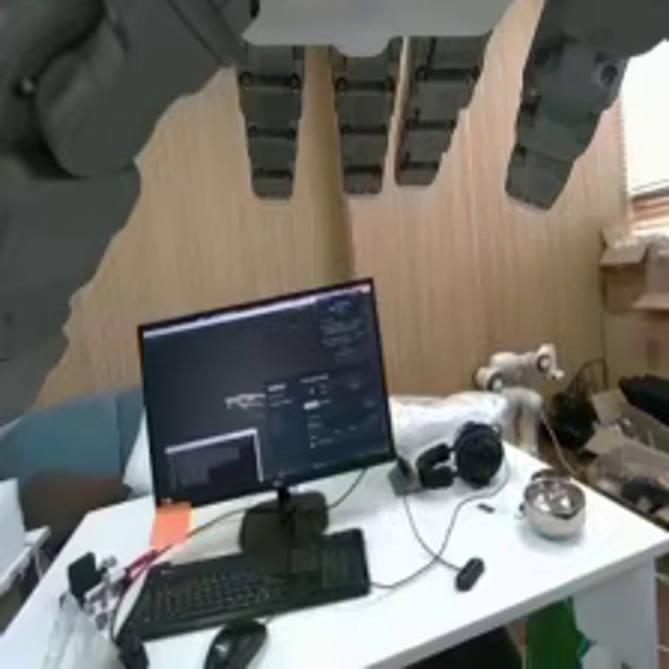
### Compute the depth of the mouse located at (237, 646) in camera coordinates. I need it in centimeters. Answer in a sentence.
I'd estimate 60.5 cm.

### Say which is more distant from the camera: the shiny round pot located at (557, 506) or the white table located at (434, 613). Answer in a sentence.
The shiny round pot lies farther out.

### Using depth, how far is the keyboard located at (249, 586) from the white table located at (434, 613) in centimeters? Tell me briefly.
Somewhere around 33.4 cm.

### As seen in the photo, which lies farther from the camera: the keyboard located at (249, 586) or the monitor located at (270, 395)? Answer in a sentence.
The monitor lies farther out.

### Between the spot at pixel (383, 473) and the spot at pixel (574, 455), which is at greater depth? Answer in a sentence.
I'd go with the spot at pixel (574, 455).

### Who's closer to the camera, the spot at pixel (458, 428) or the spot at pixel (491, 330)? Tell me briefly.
Should be the spot at pixel (458, 428).

